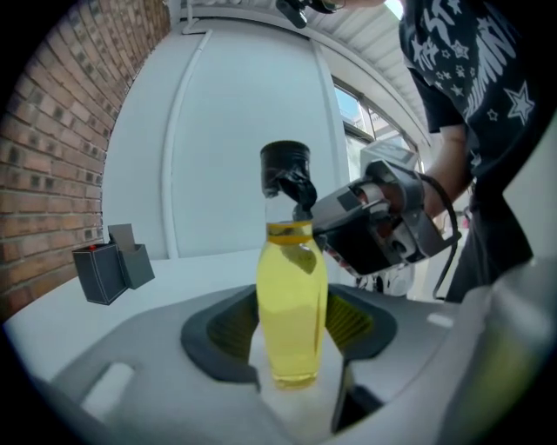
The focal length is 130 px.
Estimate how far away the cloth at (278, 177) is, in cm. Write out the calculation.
Physical size ≈ 3.5 cm
Endpoints: (261, 178), (310, 177)
Apparent size = sqrt((310 - 261)^2 + (178 - 177)^2) = 49 px
Distance = focal length * physical size / apparent size = 130 * 3.5 / 49 = 9.3 cm
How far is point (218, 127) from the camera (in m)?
0.48
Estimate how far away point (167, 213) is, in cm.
41.6
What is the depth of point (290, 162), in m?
0.09
